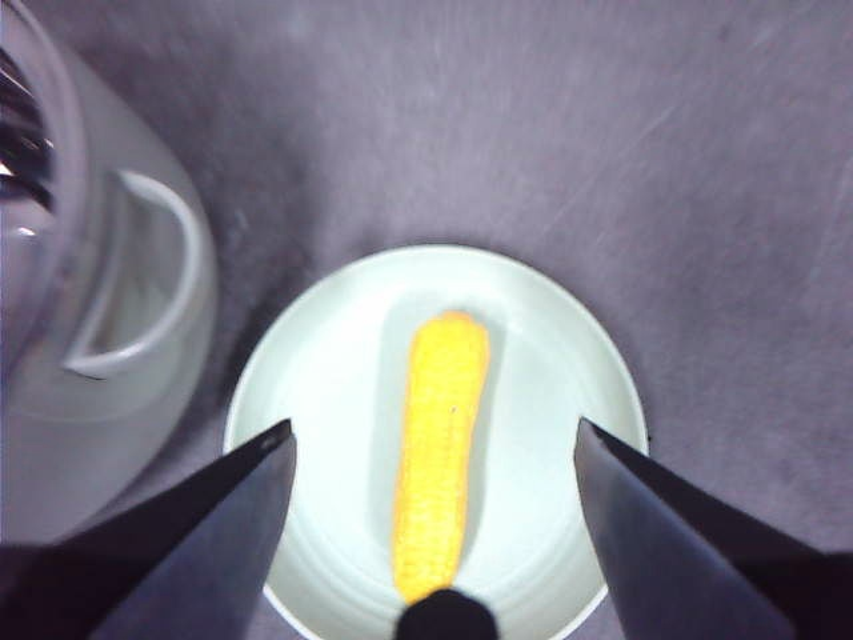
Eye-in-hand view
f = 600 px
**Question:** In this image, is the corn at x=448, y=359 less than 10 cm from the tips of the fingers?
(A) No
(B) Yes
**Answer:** A

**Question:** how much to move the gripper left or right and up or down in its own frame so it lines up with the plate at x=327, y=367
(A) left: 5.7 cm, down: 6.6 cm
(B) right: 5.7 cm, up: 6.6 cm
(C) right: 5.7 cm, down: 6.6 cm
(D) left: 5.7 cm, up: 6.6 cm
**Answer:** A

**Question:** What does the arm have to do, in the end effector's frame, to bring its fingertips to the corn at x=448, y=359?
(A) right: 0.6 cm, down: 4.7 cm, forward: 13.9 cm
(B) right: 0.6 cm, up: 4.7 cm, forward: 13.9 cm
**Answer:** A

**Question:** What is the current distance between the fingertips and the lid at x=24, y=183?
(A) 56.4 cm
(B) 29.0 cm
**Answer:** B

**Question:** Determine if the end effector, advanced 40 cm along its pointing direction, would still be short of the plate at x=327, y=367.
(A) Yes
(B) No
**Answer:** B

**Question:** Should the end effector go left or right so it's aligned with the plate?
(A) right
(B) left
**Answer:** B

